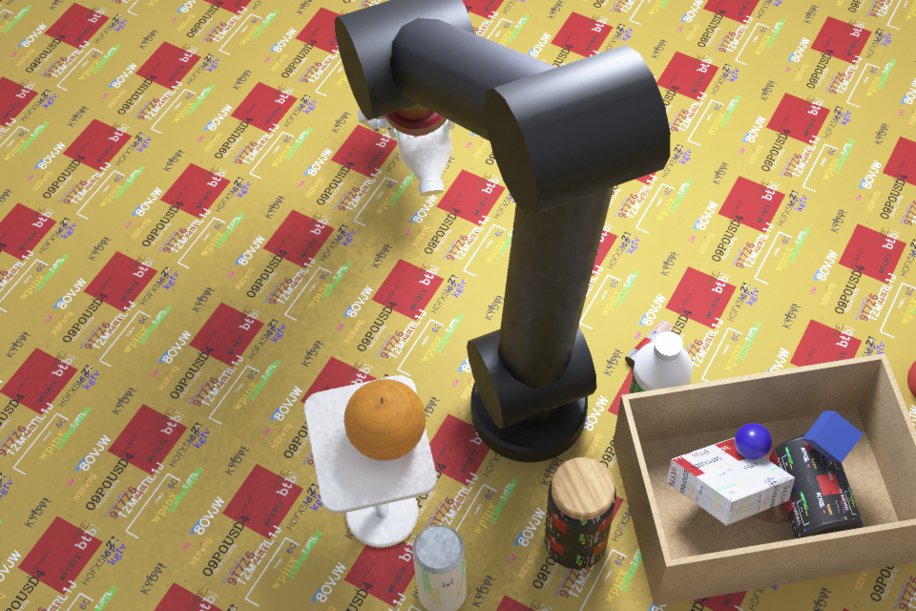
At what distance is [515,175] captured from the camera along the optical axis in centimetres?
102.7

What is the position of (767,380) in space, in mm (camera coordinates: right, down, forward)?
(343, 83, 1442)

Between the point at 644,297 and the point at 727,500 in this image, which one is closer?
the point at 727,500

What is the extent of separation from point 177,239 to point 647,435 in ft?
2.16

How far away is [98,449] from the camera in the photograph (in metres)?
1.54

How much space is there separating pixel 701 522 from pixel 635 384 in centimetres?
17.3

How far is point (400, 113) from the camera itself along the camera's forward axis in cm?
139.9

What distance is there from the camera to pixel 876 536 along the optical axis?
1.35 m

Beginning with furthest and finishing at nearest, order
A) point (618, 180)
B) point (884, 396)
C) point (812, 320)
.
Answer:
1. point (812, 320)
2. point (884, 396)
3. point (618, 180)

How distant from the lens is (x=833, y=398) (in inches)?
59.45

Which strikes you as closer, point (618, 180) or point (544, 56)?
point (618, 180)

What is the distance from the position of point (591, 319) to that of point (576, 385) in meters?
0.21

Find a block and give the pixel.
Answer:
(832, 436)

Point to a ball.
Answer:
(753,441)

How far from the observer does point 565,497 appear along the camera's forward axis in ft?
4.36

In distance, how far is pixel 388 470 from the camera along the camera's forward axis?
131.1cm

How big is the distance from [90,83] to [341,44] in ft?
2.30

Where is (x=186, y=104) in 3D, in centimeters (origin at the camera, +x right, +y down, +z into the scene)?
(-38.0, -28.1, 182.2)

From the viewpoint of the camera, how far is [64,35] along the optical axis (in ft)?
6.22
